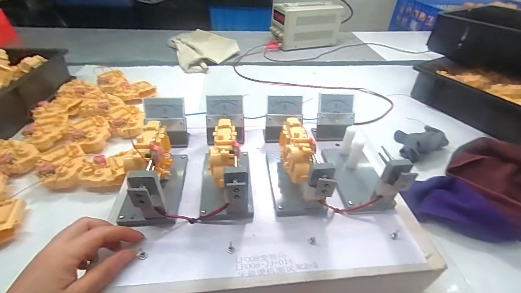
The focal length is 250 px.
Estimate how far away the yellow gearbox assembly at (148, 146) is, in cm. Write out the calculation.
Endpoints: (159, 121), (159, 179)
True size ≈ 7.5 cm
Size in the image = 179 − 121 = 58 px
Depth = focal length × true size / size in the image = 250 × 7.5 / 58 = 32.3 cm
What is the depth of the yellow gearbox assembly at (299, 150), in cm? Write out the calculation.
Endpoints: (295, 117), (295, 184)
True size ≈ 9.0 cm
Size in the image = 184 − 117 = 67 px
Depth = focal length × true size / size in the image = 250 × 9.0 / 67 = 33.6 cm
